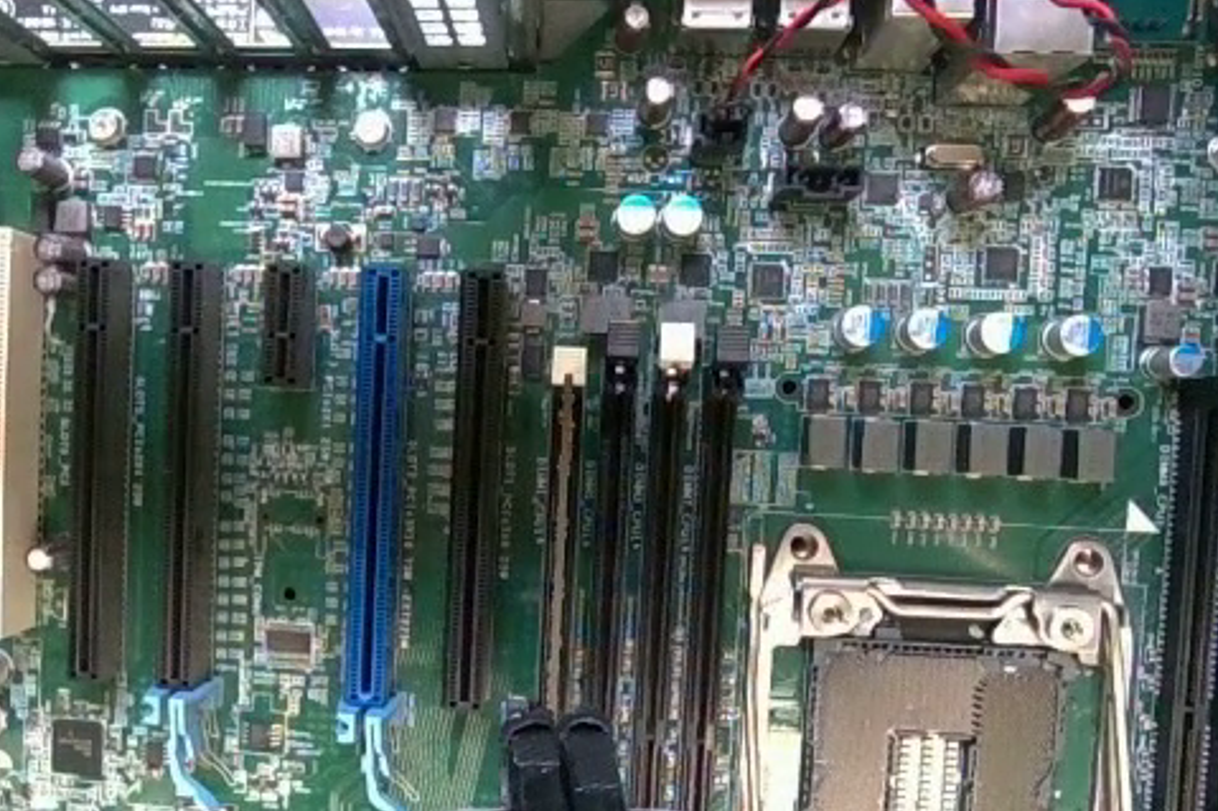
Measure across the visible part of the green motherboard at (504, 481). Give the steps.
True size ≈ 23.7 cm
Edge pixels: (36, 510), (1176, 440)
Size in the image = sqrt((1176 - 36)^2 + (510 - 440)^2) = 1142 px
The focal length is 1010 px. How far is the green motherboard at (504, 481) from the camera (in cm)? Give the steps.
Distance = focal length * true size / size in the image = 1010 * 23.7 / 1142 = 21.0 cm
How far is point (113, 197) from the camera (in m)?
0.216
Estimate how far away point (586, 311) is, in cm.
20.2
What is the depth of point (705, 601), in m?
0.204
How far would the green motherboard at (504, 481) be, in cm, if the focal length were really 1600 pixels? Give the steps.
Distance = focal length * true size / size in the image = 1600 * 23.7 / 1142 = 33.2 cm
